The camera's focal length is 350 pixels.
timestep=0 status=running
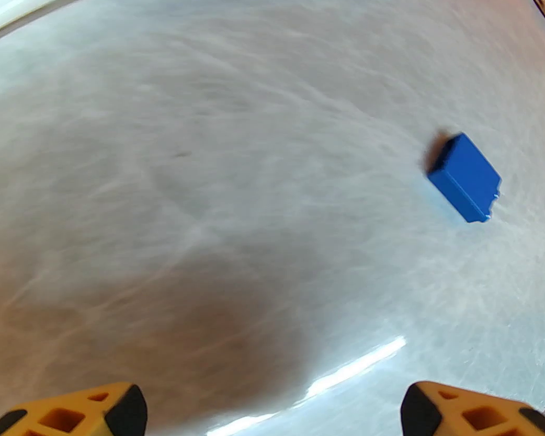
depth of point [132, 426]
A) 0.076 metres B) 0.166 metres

A

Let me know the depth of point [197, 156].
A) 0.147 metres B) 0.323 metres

A

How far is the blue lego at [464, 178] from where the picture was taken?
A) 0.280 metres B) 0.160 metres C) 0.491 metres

B

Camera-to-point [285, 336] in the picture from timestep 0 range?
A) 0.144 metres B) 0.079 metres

A

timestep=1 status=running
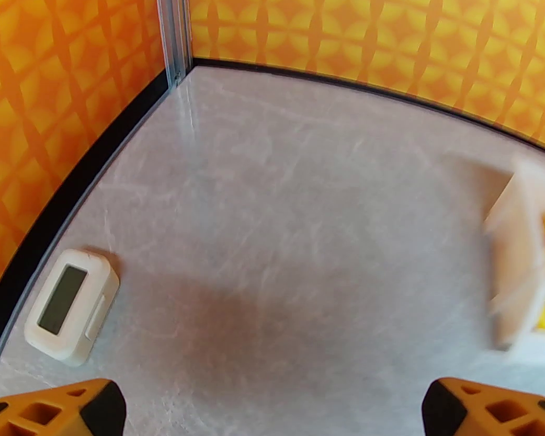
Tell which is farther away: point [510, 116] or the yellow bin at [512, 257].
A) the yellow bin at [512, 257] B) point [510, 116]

B

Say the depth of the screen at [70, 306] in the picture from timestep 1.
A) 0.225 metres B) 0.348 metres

A

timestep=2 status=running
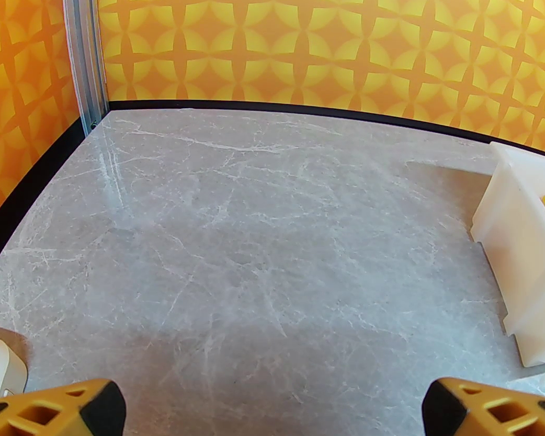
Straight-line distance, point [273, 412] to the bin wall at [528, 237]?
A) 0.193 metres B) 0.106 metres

A

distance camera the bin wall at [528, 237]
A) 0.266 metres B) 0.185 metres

B

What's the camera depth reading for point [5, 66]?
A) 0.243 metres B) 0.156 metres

A

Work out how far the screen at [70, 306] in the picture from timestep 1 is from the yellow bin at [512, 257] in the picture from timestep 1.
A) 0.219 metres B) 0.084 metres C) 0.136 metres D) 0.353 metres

D

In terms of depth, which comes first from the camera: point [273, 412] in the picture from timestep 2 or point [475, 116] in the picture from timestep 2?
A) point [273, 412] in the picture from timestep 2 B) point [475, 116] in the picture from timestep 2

A

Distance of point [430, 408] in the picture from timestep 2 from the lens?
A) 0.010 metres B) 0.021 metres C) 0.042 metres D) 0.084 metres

D

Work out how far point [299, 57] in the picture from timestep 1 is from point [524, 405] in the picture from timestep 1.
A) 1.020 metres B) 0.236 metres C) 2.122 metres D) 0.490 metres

D

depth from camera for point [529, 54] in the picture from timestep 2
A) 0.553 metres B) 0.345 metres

B

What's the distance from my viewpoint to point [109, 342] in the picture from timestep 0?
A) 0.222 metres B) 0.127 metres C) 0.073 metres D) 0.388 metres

B

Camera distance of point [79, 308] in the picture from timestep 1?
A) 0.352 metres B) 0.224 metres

B

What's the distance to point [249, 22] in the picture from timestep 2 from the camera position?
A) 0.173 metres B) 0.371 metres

B

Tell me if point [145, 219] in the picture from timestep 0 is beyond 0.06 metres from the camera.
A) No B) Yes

B

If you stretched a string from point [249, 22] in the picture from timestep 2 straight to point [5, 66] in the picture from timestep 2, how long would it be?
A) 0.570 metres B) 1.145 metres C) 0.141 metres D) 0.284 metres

D

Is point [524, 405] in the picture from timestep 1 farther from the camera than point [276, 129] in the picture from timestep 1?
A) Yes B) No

B

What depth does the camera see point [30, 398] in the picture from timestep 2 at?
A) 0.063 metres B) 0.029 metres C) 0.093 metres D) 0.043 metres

A

